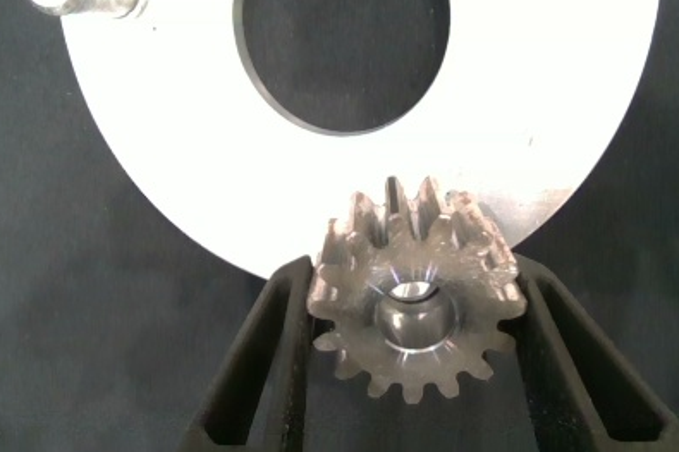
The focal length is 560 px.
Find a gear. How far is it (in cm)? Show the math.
Location: (413, 311)
Edges: (318, 261), (501, 319)
Size in pixels = √((501 - 318)² + (319 - 261)²) = 192 px
Actual size ≈ 3.6 cm
Distance = focal length × actual size / size in pixels = 560 × 3.6 / 192 = 10.5 cm
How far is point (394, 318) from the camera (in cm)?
10.8
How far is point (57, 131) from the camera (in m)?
0.155
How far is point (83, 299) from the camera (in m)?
0.179
